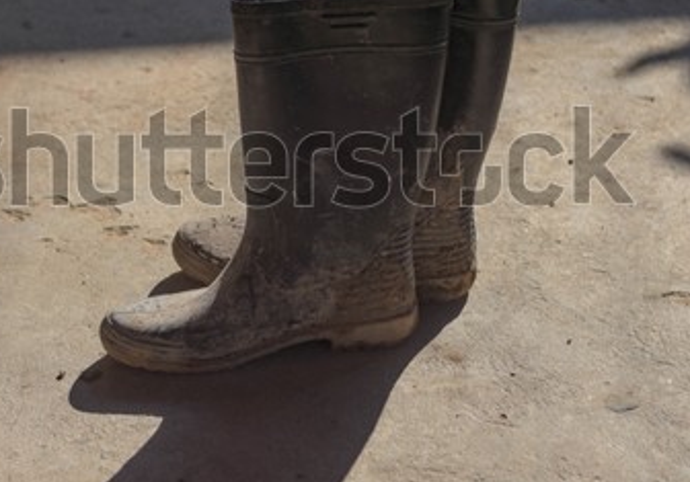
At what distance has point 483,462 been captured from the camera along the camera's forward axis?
2435 mm

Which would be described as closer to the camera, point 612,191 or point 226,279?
point 226,279

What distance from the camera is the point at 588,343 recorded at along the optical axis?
8.88 ft

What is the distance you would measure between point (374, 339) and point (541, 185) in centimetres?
63

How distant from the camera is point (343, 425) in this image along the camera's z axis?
252 cm

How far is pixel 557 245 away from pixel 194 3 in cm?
125

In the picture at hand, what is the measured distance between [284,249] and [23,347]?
45 centimetres

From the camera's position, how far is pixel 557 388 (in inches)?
102

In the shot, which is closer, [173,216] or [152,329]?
[152,329]

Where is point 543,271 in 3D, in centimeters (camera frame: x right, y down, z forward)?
(32, 5, 290)

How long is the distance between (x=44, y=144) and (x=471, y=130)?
0.99 metres

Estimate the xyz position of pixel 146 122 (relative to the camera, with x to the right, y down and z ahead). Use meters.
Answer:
(-0.38, -0.23, 3.38)

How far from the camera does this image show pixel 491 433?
2495mm

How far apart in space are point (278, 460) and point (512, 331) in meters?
0.48

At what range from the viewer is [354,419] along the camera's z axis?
99.6 inches

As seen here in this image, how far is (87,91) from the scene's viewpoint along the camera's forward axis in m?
3.50

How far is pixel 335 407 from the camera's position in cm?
256

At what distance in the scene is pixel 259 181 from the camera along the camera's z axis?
252 cm

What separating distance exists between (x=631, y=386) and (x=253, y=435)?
56cm

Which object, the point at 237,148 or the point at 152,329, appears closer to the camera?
the point at 152,329

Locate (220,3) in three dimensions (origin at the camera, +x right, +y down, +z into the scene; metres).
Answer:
(-0.27, -0.52, 3.88)
